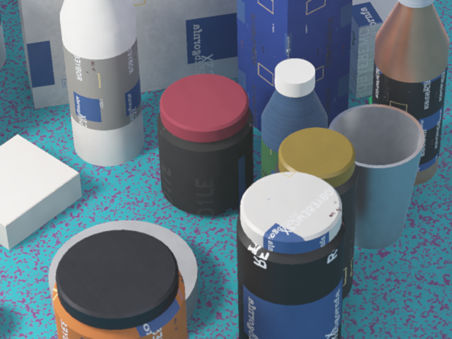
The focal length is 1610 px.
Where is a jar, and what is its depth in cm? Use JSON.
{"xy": [205, 144], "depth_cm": 125.6}
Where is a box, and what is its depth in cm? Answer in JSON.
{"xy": [32, 189], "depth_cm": 129.7}
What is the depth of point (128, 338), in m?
1.057
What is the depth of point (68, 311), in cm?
106.3
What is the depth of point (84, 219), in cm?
131.0
